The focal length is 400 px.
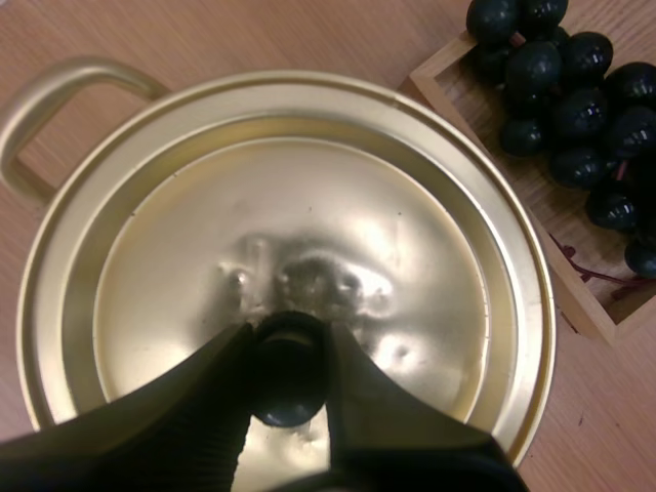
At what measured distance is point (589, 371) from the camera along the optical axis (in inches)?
8.47

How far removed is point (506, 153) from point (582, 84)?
1.51 inches

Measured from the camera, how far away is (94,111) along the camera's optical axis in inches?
7.56

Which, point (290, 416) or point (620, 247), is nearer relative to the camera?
point (290, 416)

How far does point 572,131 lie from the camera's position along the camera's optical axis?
15.9cm

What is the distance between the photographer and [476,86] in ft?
0.633

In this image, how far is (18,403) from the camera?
0.649 feet

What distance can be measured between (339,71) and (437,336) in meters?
0.134

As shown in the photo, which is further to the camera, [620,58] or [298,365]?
[620,58]

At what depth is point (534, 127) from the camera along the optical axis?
0.552 feet

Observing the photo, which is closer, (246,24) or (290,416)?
(290,416)

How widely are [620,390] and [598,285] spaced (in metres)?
0.065

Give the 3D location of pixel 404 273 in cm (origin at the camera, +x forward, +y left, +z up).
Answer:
(14.7, -2.5, -1.0)

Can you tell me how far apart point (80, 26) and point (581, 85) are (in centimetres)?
22.7

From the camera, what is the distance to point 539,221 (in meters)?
0.199

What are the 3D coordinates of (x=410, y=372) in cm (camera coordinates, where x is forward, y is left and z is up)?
(14.8, -2.8, -4.8)

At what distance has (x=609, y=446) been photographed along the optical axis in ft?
0.717

